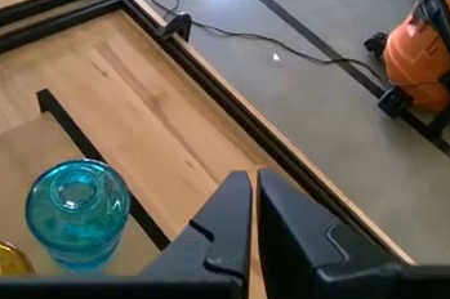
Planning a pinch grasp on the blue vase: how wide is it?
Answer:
About 0.066 meters.
